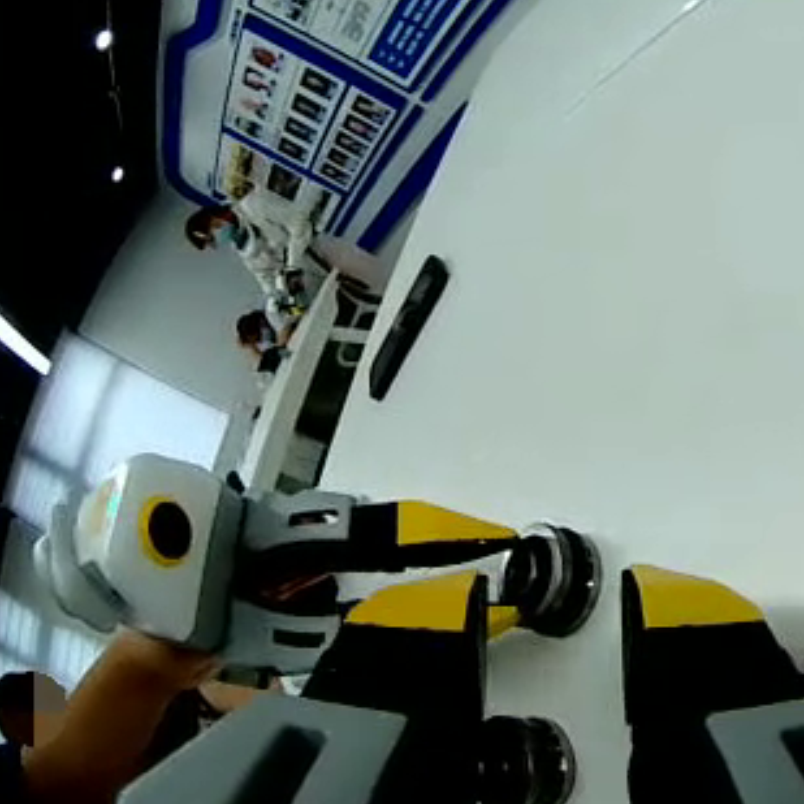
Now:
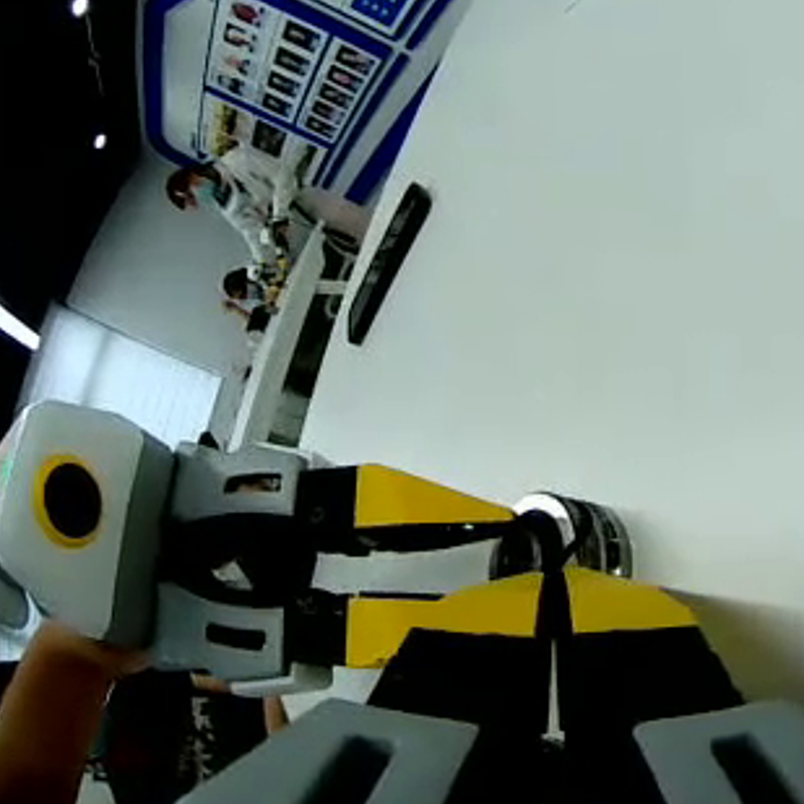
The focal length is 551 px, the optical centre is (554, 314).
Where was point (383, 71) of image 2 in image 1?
[399, 122]
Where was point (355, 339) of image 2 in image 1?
[376, 395]
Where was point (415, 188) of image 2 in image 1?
[433, 260]
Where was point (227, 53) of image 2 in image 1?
[246, 96]
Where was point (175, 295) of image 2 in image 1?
[185, 330]
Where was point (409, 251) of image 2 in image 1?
[428, 318]
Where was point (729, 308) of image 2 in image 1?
[678, 398]
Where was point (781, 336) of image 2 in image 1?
[710, 422]
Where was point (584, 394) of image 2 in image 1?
[574, 456]
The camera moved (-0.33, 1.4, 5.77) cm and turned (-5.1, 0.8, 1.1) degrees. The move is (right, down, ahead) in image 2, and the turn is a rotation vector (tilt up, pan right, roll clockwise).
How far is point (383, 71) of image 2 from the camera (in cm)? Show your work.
In image 1: (399, 122)
Lens distortion: too large to triangulate
Estimated depth: about 252.5 cm
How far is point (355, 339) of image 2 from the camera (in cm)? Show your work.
In image 1: (376, 395)
Lens distortion: too large to triangulate
Estimated depth: about 49.0 cm
